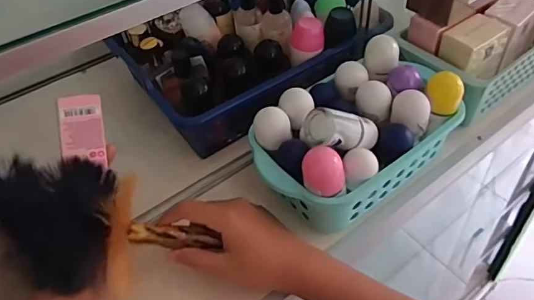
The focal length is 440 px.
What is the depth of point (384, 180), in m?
0.424
